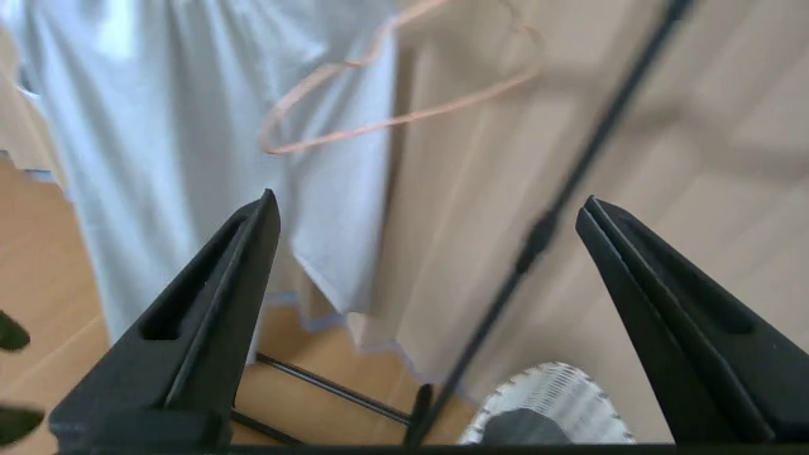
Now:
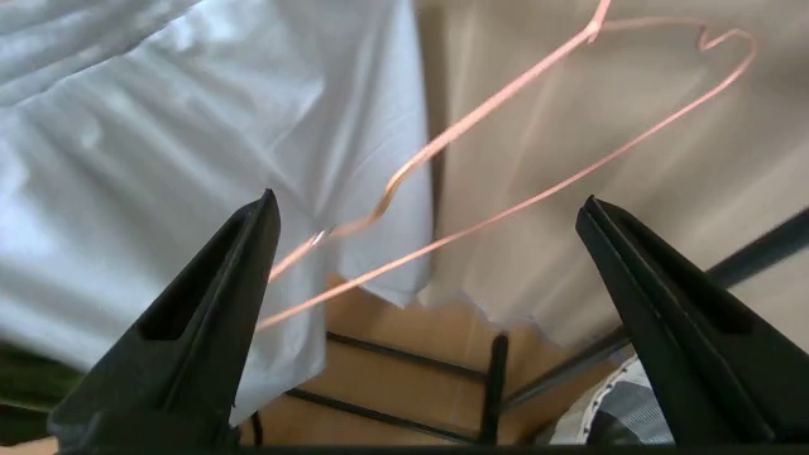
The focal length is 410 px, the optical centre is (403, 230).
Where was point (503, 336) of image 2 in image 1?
[428, 387]
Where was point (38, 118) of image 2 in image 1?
out of view
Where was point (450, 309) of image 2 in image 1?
[383, 353]
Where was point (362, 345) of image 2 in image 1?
[289, 371]
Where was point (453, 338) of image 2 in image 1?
[380, 380]
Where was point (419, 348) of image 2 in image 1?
[345, 384]
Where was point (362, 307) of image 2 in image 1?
[298, 336]
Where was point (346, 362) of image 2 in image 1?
[270, 384]
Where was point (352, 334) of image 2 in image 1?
[282, 359]
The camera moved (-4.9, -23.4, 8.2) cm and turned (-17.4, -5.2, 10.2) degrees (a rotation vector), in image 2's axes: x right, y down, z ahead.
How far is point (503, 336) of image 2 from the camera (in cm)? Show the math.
In image 1: (428, 387)
Lens distortion: small
With the camera's turn undone = (428, 387) rotated by (17.4, 5.2, -10.2) degrees = (478, 247)
Parallax in y = 247 - 336 = -89 px
Pixels from centre = 247 - 230 = 17 px
Depth = (focal length * move down - pixels from centre * move ahead) / parallax = (410 * (-23.4) - 17 * 8.2) / (-89) = (-9594 - 139.4) / (-89) = -9733.4 / (-89) = 109.4 cm
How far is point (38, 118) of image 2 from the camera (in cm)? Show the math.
In image 1: out of view, so can't triangulate
Depth by eye ≈ 24.3 cm
